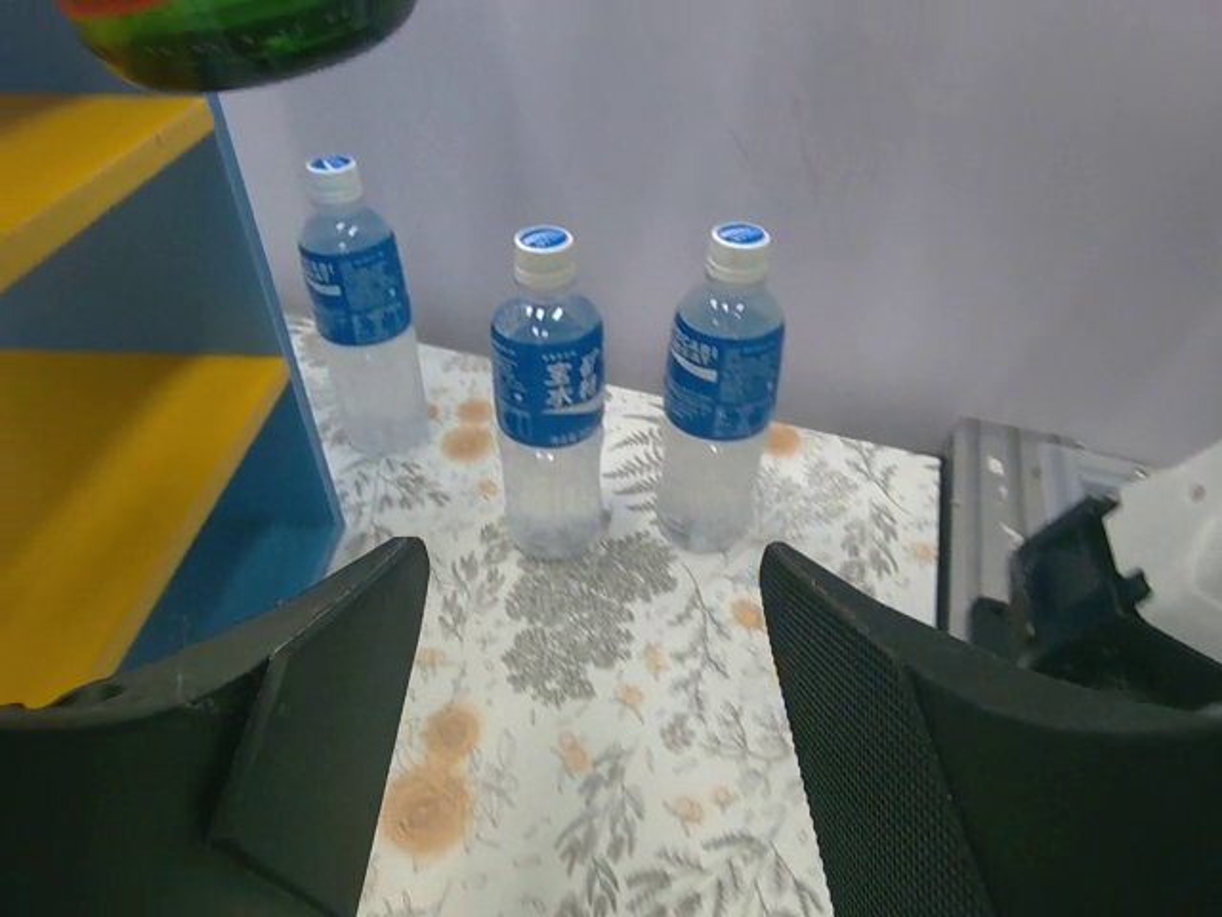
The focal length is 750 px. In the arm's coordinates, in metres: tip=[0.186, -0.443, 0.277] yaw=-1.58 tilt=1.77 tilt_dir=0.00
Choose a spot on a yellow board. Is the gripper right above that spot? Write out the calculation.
Yellow board: pixel (125, 447)
Going straight down, the gripper lands: below the picture
Gap right in the picture: about -0.218 m
Gap up in the picture: about 0.169 m
Picture right, in the arm's axes = (cos(yaw), sin(yaw)) = (cos(-1.58), sin(-1.58)) = (-0.009, -1.000)
Picture up, in the arm's axes = (-sin(yaw), cos(yaw)) = (1.000, -0.009)
Move = gap right * picture right + gap up * picture up = -0.218 * (-0.009, -1.000) + 0.169 * (1.000, -0.009) = (0.171, 0.216) m
Goal = tip + move = (0.186, -0.443) + (0.171, 0.216) = (0.357, -0.227) m
Distance to move = sqrt(0.171^2 + 0.216^2) = 0.275 m
Lined up (within 0.02 m)? 0.275 >= 0.02, so no
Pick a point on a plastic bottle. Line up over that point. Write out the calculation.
Plastic bottle: pixel (728, 333)
Going straight down, the gripper lands: below the picture
Gap right in the picture: about 0.072 m
Gap up in the picture: about 0.246 m
Picture right, in the arm's axes = (cos(yaw), sin(yaw)) = (cos(-1.58), sin(-1.58)) = (-0.009, -1.000)
Picture up, in the arm's axes = (-sin(yaw), cos(yaw)) = (1.000, -0.009)
Move = gap right * picture right + gap up * picture up = 0.072 * (-0.009, -1.000) + 0.246 * (1.000, -0.009) = (0.245, -0.074) m
Goal = tip + move = (0.186, -0.443) + (0.245, -0.074) = (0.431, -0.517) m
Distance to move = sqrt(0.245^2 + (-0.074)^2) = 0.256 m
Lined up before the move (within 0.02 m)? 0.256 >= 0.02, so no
